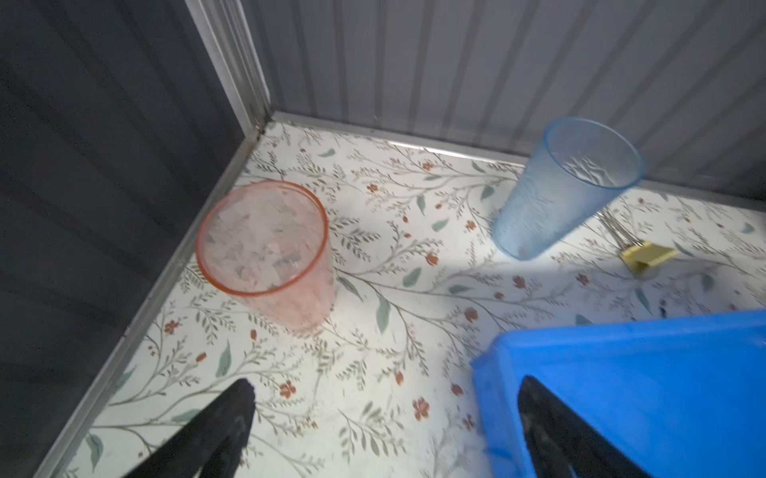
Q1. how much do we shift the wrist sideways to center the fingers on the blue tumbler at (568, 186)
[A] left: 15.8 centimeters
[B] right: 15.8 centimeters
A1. B

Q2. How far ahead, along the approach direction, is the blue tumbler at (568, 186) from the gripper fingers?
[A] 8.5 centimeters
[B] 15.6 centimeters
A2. B

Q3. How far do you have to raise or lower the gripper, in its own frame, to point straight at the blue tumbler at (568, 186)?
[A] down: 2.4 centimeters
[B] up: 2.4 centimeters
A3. B

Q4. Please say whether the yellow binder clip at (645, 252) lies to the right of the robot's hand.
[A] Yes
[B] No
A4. A

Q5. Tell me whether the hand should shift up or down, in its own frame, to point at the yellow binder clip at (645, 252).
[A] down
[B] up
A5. A

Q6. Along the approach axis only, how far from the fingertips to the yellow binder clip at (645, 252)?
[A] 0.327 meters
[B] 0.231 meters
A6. B

